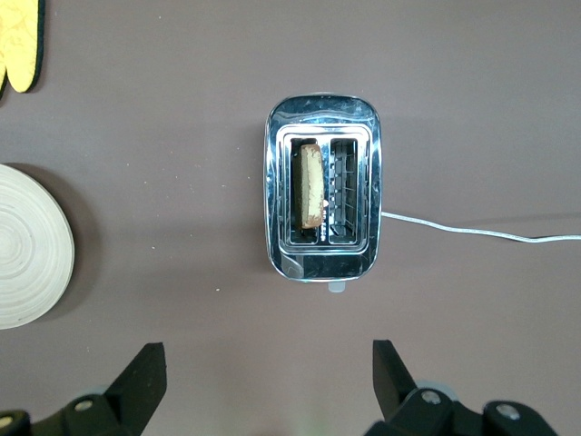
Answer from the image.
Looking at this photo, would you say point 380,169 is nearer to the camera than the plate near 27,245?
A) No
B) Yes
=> B
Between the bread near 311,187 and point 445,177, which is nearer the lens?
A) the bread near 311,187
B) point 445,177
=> A
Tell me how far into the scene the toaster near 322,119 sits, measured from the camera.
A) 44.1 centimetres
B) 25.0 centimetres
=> A
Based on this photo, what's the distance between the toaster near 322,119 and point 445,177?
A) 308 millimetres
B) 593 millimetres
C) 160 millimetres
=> A
